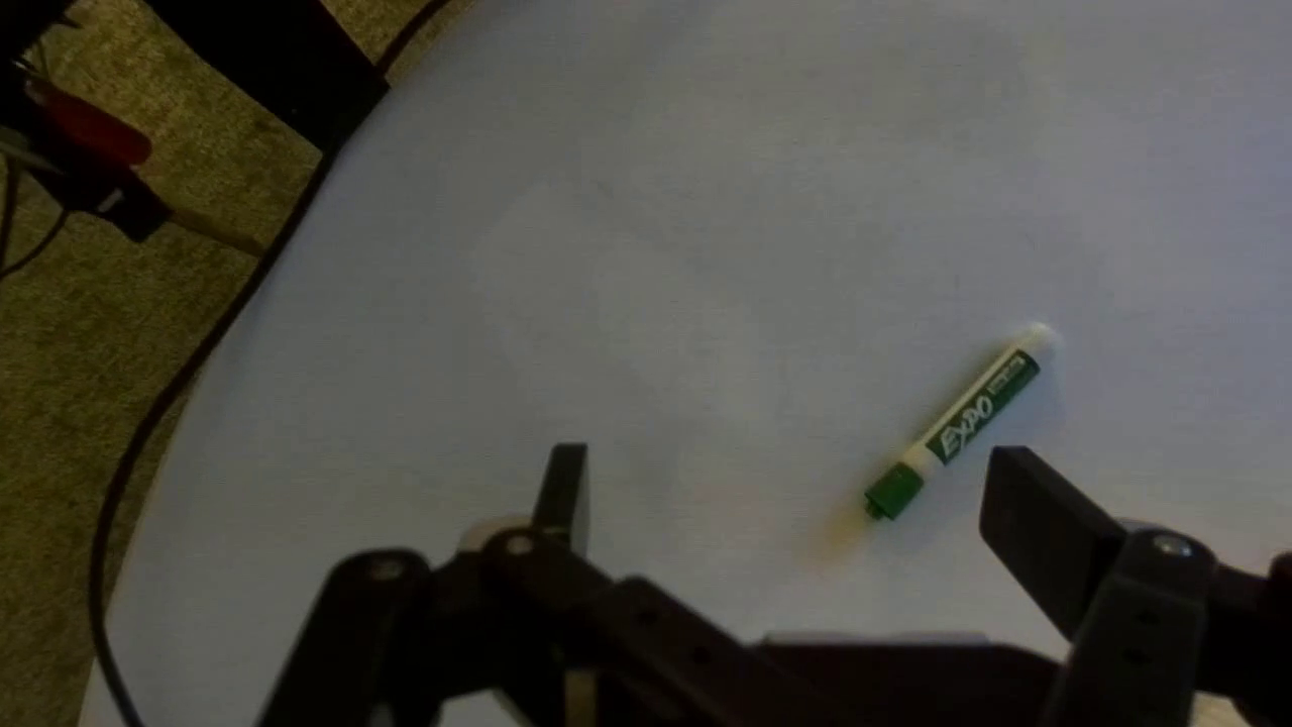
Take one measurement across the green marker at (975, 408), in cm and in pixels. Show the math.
Physical span: about 13.0 cm
Opposite edges: (870, 514), (1053, 331)
Span in pixels = sqrt((1053 - 870)^2 + (514 - 331)^2) = 259 px
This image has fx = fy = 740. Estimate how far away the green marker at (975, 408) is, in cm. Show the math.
Distance from the camera = focal length * physical span / span in pixels = 740 * 13.0 / 259 = 37.1 cm
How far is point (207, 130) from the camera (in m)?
1.13
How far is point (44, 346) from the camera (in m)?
1.14
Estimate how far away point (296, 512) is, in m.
0.37
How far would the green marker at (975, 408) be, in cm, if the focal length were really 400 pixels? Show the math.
Distance from the camera = focal length * physical span / span in pixels = 400 * 13.0 / 259 = 20.1 cm
